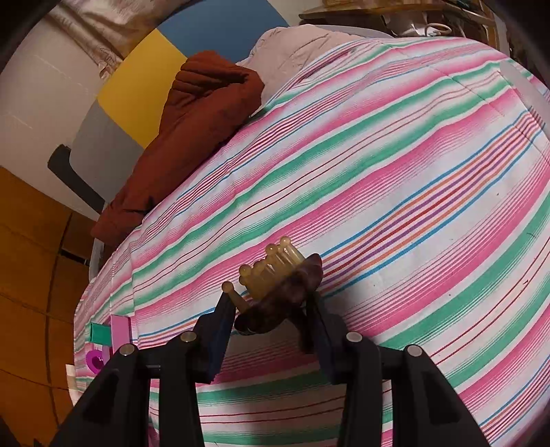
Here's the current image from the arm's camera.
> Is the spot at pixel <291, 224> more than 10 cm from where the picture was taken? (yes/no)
Yes
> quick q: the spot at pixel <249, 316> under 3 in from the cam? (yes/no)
No
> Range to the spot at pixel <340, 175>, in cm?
17.3 cm from the camera.
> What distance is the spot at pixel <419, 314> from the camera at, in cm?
10.3 cm from the camera.
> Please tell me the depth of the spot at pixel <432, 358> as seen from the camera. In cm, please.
Somewhere near 8.6 cm.
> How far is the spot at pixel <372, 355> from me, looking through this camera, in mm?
About 63 mm.
